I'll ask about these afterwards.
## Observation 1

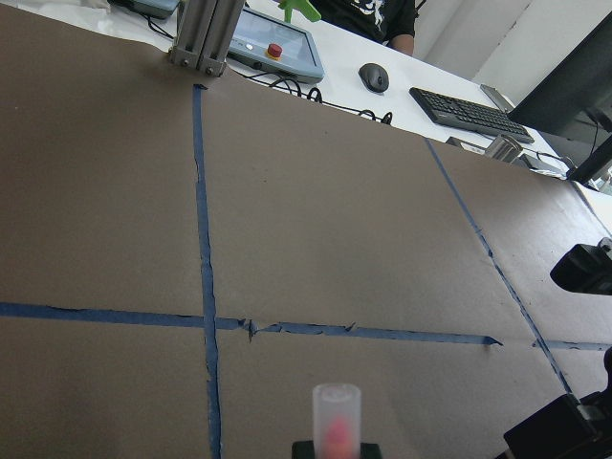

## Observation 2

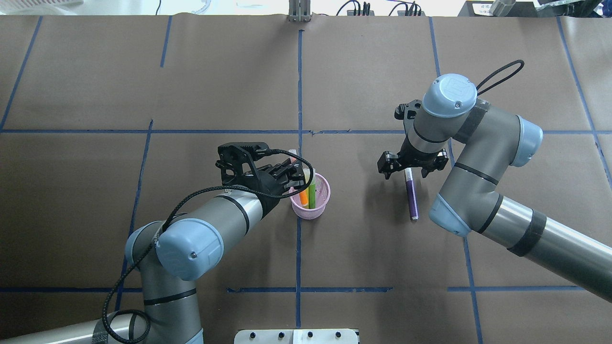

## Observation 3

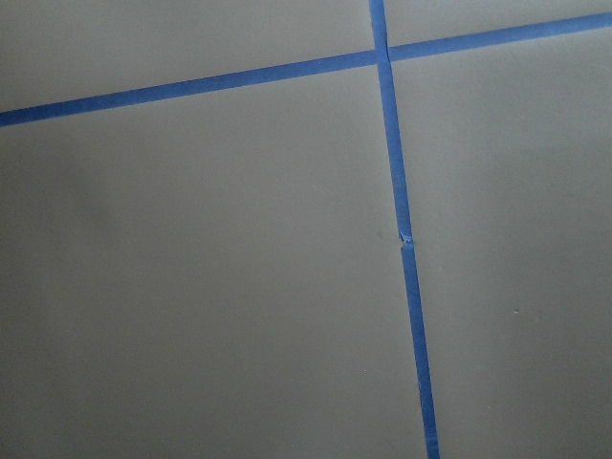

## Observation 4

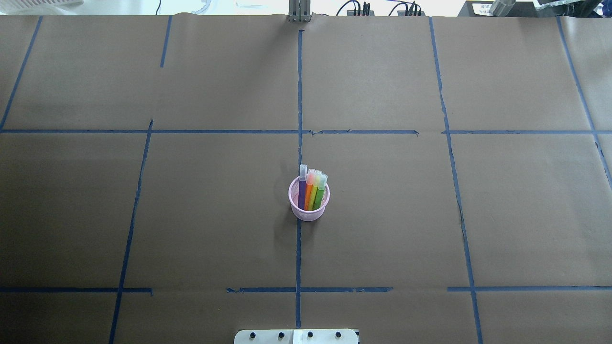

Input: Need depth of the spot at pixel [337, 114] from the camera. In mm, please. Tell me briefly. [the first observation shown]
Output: Depth: 683 millimeters.
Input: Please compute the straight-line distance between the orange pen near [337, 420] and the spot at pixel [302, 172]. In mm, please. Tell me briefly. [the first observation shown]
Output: About 418 millimeters.
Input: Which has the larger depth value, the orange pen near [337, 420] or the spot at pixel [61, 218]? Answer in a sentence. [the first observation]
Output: That would be the spot at pixel [61, 218].
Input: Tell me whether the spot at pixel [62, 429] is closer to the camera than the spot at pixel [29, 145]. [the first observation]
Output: yes
